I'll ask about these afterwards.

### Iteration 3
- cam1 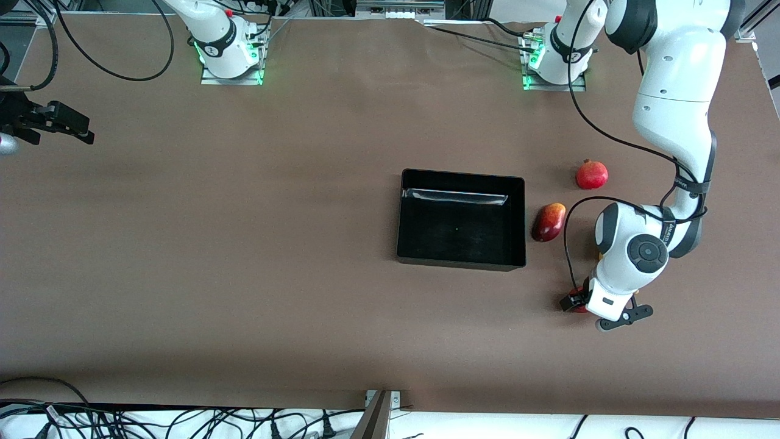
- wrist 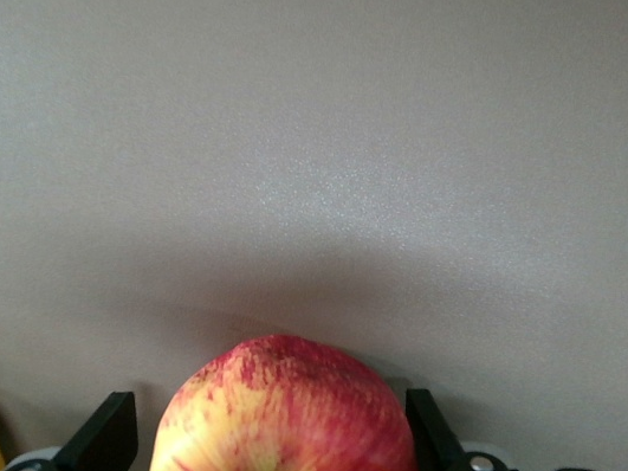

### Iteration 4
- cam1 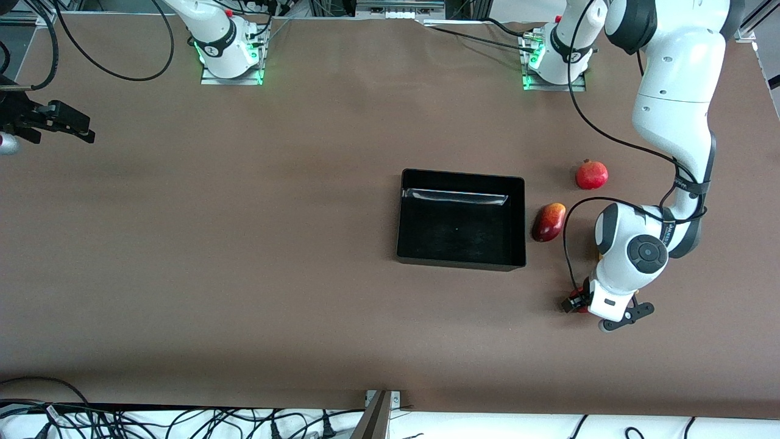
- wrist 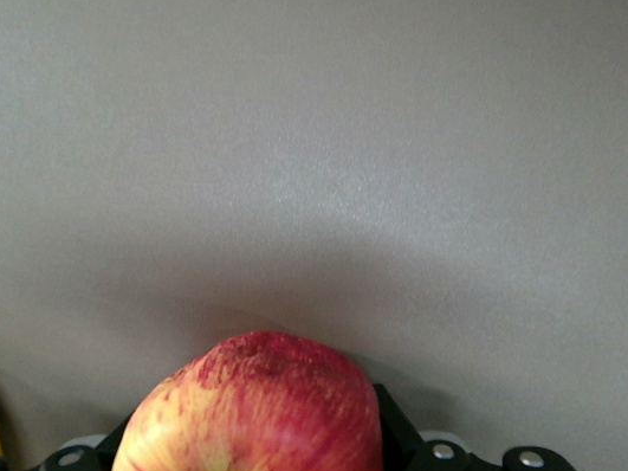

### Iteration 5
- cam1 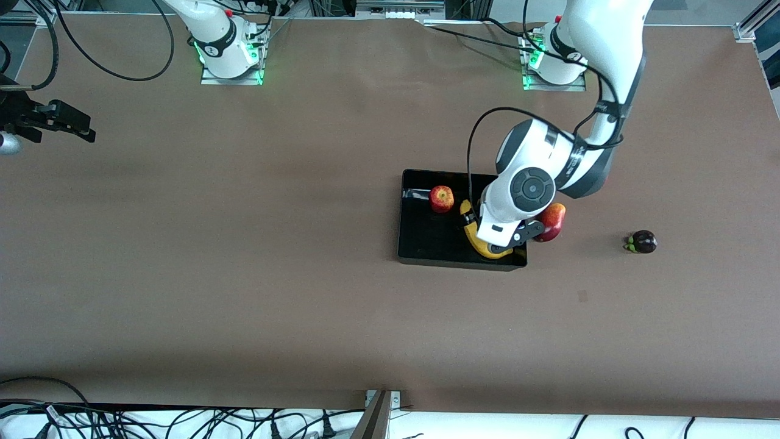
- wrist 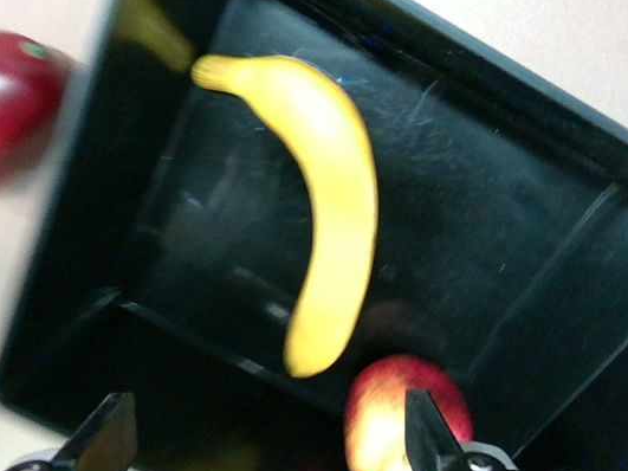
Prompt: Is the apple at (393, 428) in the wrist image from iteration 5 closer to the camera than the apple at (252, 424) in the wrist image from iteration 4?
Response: no

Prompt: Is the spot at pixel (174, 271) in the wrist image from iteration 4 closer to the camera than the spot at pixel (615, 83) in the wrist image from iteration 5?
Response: yes

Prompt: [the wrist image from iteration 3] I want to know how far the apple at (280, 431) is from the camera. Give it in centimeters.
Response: 10.5 cm

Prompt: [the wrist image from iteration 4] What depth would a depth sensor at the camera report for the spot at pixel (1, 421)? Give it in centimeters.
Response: 15.5 cm

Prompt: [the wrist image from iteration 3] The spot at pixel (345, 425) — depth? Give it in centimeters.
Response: 10.8 cm

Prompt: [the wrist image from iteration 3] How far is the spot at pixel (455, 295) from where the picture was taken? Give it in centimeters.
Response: 15.7 cm

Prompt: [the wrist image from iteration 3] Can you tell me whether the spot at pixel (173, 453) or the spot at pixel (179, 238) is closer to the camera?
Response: the spot at pixel (173, 453)

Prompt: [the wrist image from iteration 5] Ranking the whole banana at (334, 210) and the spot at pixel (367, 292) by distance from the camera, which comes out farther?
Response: the spot at pixel (367, 292)

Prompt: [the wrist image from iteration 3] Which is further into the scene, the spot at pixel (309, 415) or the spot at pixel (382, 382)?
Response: the spot at pixel (382, 382)

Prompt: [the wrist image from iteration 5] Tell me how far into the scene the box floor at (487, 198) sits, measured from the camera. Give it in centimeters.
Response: 26.2 cm

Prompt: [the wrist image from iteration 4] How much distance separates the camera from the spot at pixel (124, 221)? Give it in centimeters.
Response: 15.6 cm

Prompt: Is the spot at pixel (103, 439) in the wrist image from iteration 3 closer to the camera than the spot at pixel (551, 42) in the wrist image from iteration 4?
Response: yes

